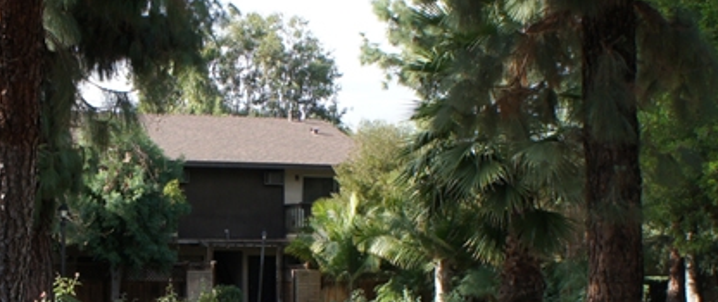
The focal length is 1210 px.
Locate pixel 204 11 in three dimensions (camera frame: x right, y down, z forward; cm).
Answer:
(-218, -196, 1699)

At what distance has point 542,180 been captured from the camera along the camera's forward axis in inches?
400

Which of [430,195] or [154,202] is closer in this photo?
[430,195]

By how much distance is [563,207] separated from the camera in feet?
47.1

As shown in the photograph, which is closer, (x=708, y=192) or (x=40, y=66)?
(x=40, y=66)

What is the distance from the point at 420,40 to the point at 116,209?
1343 cm

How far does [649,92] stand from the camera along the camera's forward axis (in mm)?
10285

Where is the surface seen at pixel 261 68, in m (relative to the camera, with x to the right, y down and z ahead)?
(-4.71, -3.96, 57.99)

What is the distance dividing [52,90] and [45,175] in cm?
232

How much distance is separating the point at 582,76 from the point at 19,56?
444cm

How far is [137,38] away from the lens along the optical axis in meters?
16.6

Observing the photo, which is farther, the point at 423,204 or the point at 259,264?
the point at 259,264

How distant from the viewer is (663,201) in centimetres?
2523

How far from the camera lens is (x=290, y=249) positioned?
33657 mm

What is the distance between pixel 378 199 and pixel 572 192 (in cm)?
1920

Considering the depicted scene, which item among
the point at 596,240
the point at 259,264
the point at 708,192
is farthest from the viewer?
the point at 259,264

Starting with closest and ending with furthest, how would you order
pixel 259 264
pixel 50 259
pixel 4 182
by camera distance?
1. pixel 4 182
2. pixel 50 259
3. pixel 259 264

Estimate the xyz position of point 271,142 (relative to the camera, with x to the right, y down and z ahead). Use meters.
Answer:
(-2.79, -0.27, 38.38)

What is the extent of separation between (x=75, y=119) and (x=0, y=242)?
28.5ft

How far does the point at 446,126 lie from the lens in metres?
9.89

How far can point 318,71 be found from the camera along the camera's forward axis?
191ft

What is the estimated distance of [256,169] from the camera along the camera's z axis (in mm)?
36816

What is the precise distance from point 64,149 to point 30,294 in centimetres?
227
